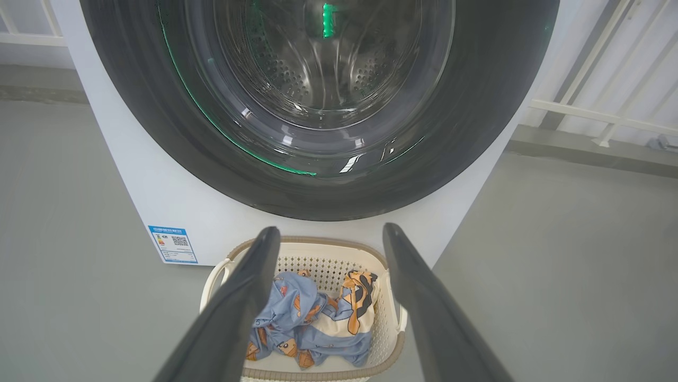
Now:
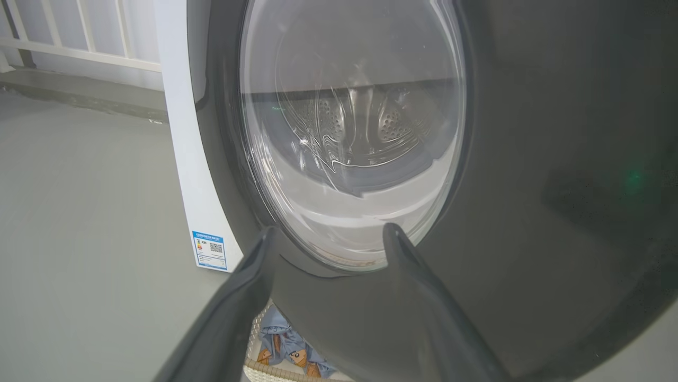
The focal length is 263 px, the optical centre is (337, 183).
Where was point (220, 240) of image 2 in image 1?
[182, 232]
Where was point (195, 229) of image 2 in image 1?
[150, 223]
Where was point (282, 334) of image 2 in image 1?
[266, 326]
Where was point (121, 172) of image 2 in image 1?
[66, 167]
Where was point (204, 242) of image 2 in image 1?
[165, 237]
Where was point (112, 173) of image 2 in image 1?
[55, 171]
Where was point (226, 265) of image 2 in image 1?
[196, 258]
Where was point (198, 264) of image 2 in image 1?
[164, 261]
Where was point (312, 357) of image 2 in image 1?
[303, 345]
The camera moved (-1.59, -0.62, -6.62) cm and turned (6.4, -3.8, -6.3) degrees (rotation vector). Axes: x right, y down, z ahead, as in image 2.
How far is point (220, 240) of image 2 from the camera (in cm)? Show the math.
In image 1: (182, 232)
Lens distortion: small
Corrected for the turn = (182, 232) rotated by (-6.4, 3.8, 6.3) degrees = (195, 244)
Parallax in x = 195 - 220 = -25 px
Pixels from centre = 195 - 337 = -142 px
Depth = (focal length * move right - pixels from centre * move ahead) / parallax = (263 * (-1.59) - (-142) * (-6.62)) / (-25) = (-418.17 - 940.04) / (-25) = -1358.21 / (-25) = 54.3 cm
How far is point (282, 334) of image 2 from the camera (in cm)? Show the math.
In image 1: (266, 326)
Lens distortion: small
Corrected for the turn = (266, 326) rotated by (-6.4, 3.8, 6.3) degrees = (263, 355)
Parallax in y = 355 - 334 = 21 px
Pixels from centre = 355 - 183 = 172 px
Depth = (focal length * move down - pixels from centre * move ahead) / parallax = (263 * (-0.62) - 172 * (-6.62)) / 21 = (-163.06 - (-1138.64)) / 21 = 975.58 / 21 = 46.5 cm
